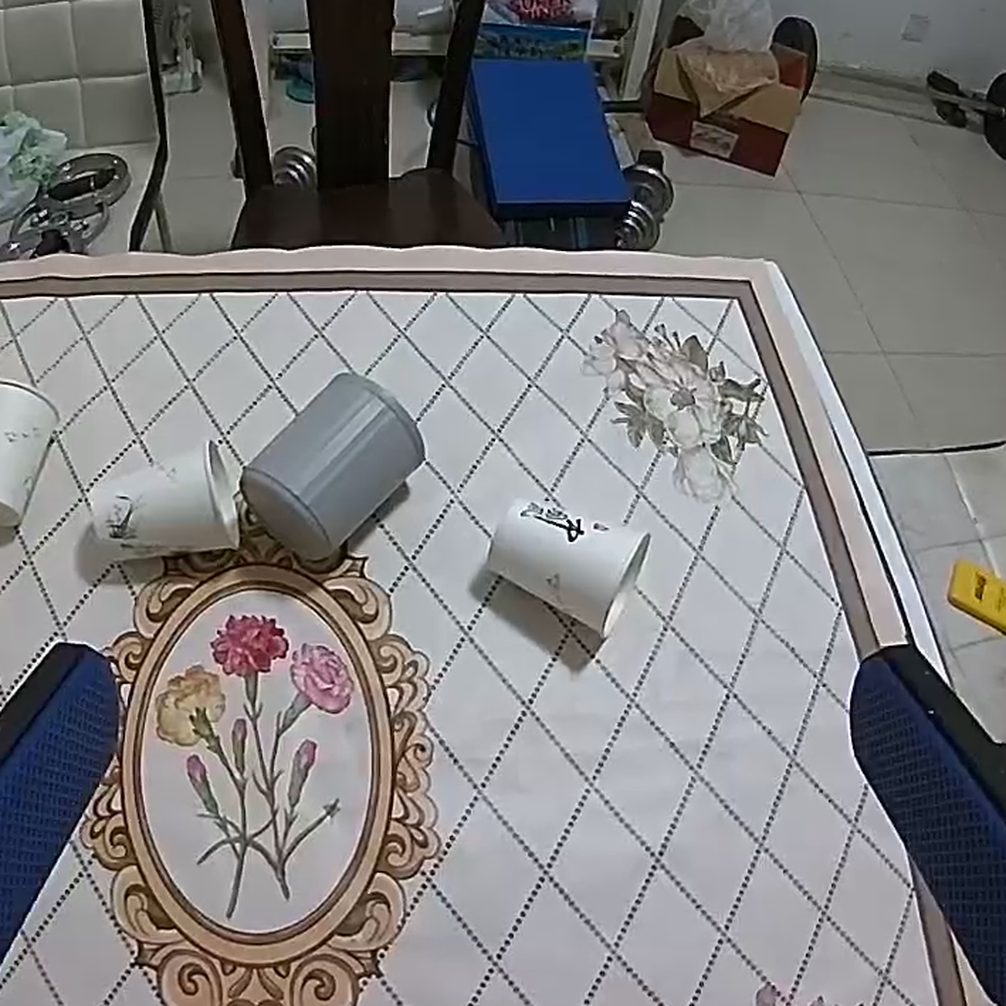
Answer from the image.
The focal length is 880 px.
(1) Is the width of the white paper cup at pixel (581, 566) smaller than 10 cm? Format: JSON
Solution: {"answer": true}
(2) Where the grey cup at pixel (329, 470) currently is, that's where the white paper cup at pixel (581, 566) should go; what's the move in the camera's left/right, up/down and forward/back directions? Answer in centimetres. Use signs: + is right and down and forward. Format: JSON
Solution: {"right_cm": -15.5, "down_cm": -5.8, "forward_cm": 1.2}
